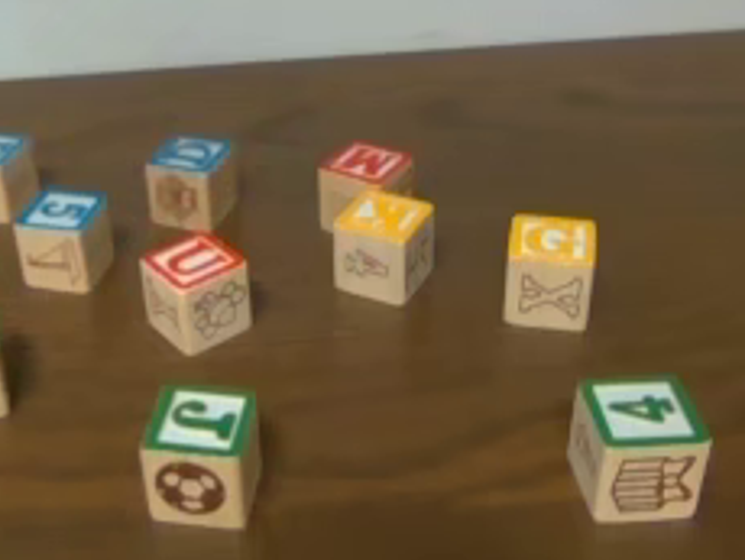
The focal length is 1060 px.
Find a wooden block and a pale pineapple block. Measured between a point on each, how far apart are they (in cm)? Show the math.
Wooden block: at (199, 273), depth ~ 38.4 cm
Pale pineapple block: at (383, 224), depth ~ 40.2 cm
Offset in the image plane ~ 7.2 cm
Depth offset = 40.2 - 38.4 = 1.8 cm
Total distance = sqrt(offset in the image plane**2 + depth offset**2) = sqrt(7.2**2 + 1.8**2) = 7.4 cm
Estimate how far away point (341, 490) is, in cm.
33.0
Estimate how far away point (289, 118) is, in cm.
56.0
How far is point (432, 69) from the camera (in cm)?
60.0
